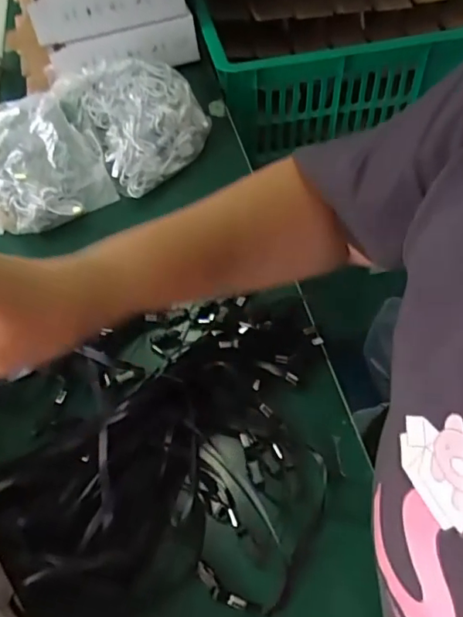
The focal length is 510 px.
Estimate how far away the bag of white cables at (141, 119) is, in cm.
60.6
